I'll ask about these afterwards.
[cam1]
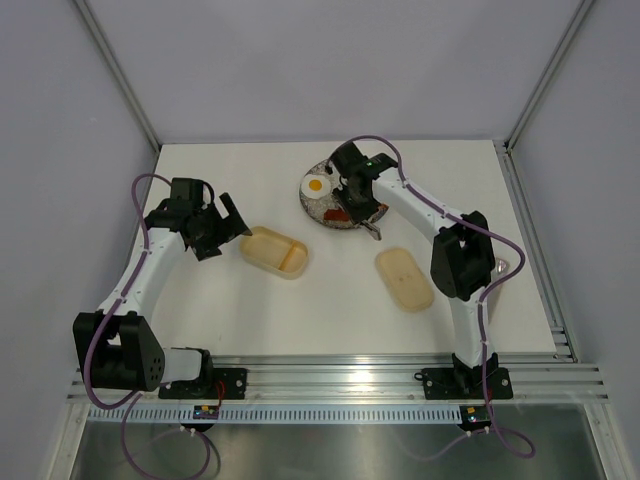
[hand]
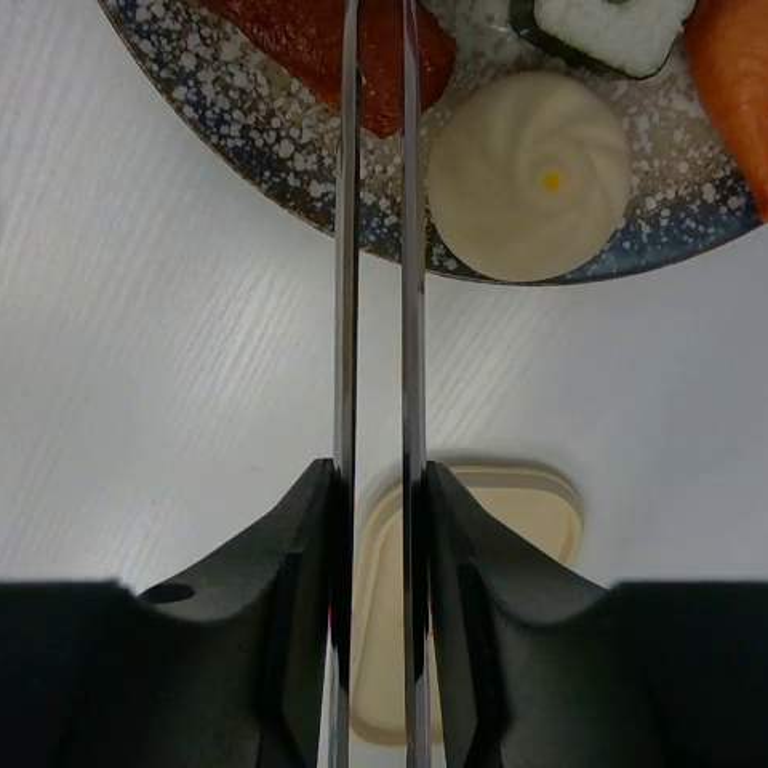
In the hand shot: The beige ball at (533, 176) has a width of 2.2 inches.
